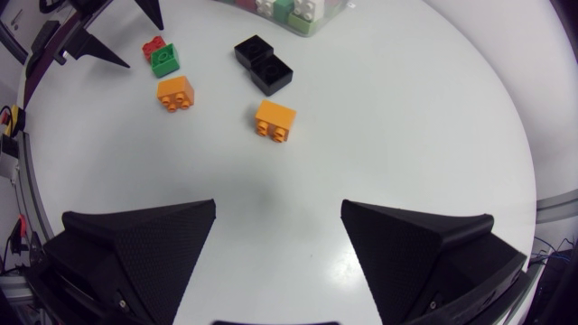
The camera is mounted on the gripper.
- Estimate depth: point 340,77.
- 22.3 cm
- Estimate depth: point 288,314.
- 15.3 cm
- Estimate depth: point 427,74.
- 23.8 cm
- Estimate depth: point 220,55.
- 22.4 cm
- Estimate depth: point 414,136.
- 20.8 cm
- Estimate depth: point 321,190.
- 18.8 cm
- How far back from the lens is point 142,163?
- 18.5 cm
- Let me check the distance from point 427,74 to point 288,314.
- 36.1 cm
